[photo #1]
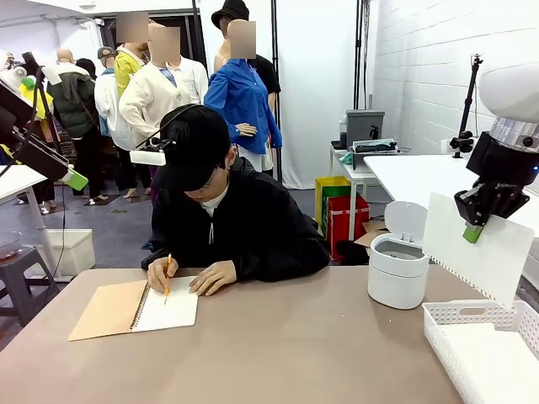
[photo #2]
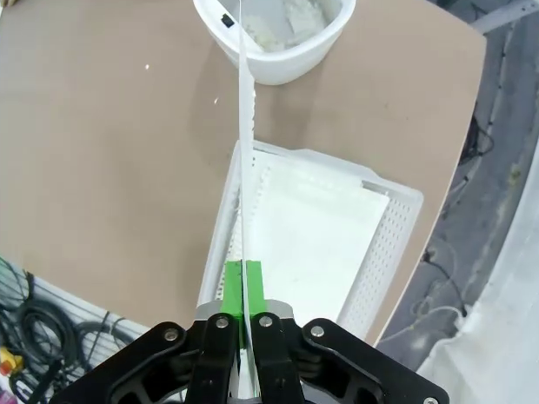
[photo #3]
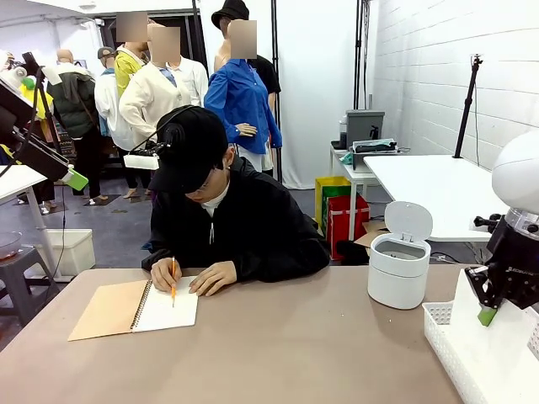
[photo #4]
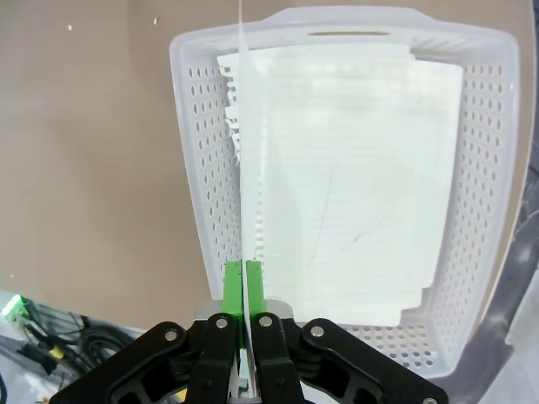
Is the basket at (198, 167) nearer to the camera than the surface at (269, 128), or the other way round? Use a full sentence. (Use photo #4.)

Of the basket at (198, 167) and the surface at (269, 128), the one nearer the lens is the basket at (198, 167).

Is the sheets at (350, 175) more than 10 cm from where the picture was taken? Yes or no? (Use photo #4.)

yes

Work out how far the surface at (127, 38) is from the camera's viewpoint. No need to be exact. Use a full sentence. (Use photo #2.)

As far as I can tell, the surface at (127, 38) is 36 cm from the camera.

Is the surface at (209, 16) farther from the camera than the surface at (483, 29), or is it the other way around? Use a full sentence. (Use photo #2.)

Of the pair the surface at (209, 16) and the surface at (483, 29), the one farther out is the surface at (483, 29).

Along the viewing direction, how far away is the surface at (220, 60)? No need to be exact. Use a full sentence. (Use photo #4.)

From where the picture was taken, the surface at (220, 60) is about 22 cm away.

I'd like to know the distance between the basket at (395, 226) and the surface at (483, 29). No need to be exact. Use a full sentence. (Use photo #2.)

Taking depth into account, the basket at (395, 226) and the surface at (483, 29) are 76 cm apart.

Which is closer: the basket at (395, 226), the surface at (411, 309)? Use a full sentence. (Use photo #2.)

In the depth comparison of the basket at (395, 226) and the surface at (411, 309), the closer one is the basket at (395, 226).

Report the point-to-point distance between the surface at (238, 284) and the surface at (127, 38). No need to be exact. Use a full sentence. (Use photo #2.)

Measured in 3D, the distance from the surface at (238, 284) to the surface at (127, 38) is 39 cm.

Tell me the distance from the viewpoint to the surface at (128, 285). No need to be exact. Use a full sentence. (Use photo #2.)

From the lens, the surface at (128, 285) is about 44 cm away.

